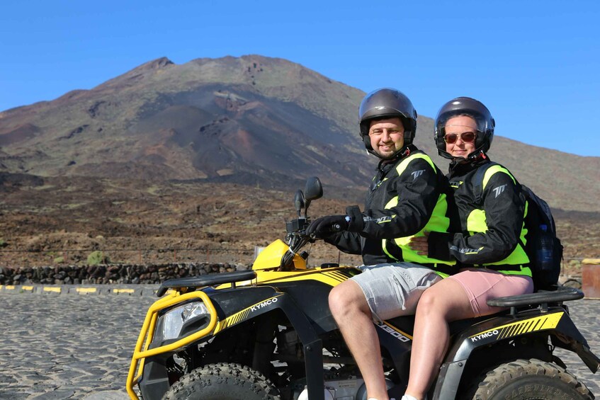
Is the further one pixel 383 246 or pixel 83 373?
pixel 83 373

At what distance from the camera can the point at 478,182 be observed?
13.1 ft

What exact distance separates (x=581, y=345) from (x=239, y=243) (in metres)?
41.1

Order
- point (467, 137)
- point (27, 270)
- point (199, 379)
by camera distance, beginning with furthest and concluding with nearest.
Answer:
point (27, 270)
point (467, 137)
point (199, 379)

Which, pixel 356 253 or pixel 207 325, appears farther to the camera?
pixel 356 253

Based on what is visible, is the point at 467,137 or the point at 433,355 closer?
the point at 433,355

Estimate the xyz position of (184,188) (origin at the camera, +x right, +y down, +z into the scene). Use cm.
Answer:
(-1205, -118, 7375)

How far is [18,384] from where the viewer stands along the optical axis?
6859 millimetres

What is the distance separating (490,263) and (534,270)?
1.06 feet

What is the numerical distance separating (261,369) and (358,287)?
0.74 meters

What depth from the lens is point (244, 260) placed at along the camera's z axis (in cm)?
3388

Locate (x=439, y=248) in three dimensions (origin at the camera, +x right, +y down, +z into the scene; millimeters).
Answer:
(766, 264, 3879)

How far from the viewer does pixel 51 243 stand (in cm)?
3938

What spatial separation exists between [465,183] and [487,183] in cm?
20

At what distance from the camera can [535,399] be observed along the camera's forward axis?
12.2ft

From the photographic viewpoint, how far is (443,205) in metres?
3.93

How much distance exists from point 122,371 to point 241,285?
14.3ft

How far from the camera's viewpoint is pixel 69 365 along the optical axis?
7996 millimetres

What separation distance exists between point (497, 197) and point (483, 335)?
749 millimetres

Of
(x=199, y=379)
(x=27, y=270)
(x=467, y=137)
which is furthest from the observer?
(x=27, y=270)

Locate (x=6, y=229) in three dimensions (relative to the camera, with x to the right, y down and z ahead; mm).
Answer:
(-18512, 1878, 44625)

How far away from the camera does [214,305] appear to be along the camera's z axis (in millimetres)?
3652

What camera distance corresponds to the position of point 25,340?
1005 cm
